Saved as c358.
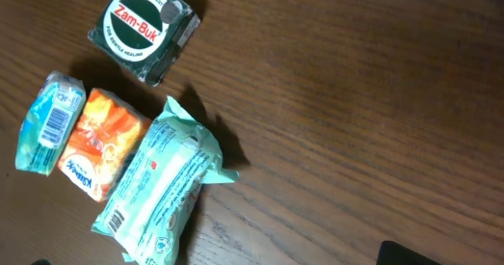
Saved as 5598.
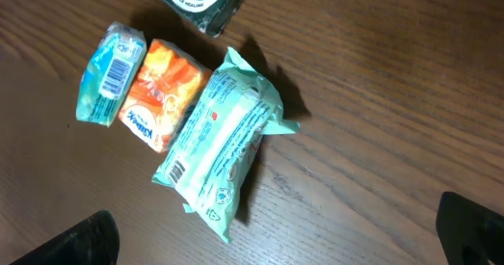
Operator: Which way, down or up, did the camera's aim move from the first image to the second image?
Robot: down
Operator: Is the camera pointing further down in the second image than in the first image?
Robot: yes
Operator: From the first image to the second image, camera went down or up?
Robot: down
